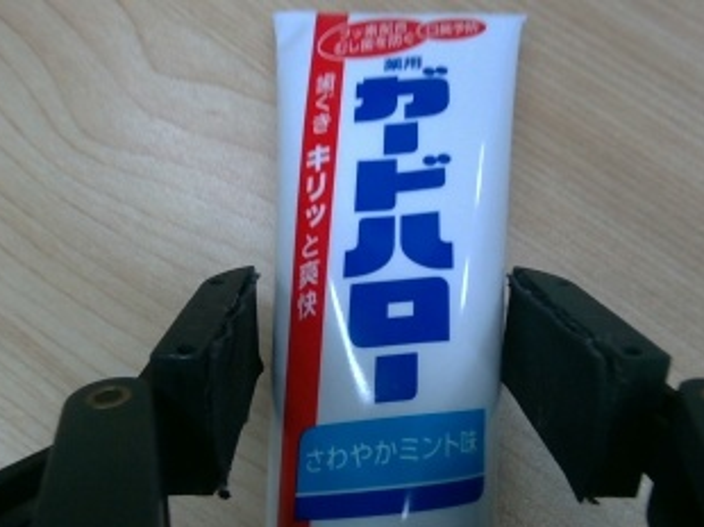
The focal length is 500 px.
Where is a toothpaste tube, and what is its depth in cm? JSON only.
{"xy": [396, 82], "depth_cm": 10.5}
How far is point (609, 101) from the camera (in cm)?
12.6
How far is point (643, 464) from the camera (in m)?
0.068
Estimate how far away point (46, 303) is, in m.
0.120
